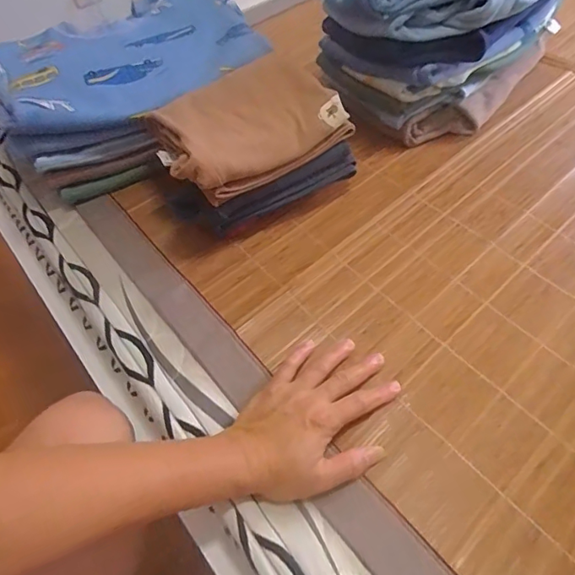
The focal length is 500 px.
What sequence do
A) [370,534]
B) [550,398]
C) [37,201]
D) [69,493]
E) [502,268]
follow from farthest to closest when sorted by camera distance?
[37,201]
[502,268]
[550,398]
[370,534]
[69,493]

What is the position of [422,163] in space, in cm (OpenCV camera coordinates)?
(17.8, -16.6, 64.8)

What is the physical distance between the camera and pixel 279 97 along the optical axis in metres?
0.542

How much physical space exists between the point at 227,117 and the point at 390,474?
0.381 meters

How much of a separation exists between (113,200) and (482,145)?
496 millimetres

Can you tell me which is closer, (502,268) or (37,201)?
(502,268)

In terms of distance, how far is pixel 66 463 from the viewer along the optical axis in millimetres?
336

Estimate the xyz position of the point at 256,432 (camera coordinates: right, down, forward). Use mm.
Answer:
(-27, 120, 441)

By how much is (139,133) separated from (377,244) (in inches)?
12.85

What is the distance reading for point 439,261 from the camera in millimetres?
563

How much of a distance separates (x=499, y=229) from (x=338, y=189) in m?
0.196

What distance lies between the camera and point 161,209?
0.624 meters

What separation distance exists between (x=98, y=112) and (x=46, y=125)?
0.061 m

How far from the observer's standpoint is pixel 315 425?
441 mm

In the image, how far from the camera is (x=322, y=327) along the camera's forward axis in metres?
0.523

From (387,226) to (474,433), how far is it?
0.799 ft

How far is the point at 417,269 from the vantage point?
55.8 cm

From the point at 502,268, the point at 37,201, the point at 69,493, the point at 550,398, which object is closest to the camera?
the point at 69,493

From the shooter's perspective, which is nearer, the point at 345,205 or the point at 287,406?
the point at 287,406

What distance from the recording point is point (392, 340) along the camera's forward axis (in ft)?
1.670

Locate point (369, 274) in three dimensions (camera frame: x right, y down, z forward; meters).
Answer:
(0.090, -0.016, 0.557)

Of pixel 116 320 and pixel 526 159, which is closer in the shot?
pixel 116 320

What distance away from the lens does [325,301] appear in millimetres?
539
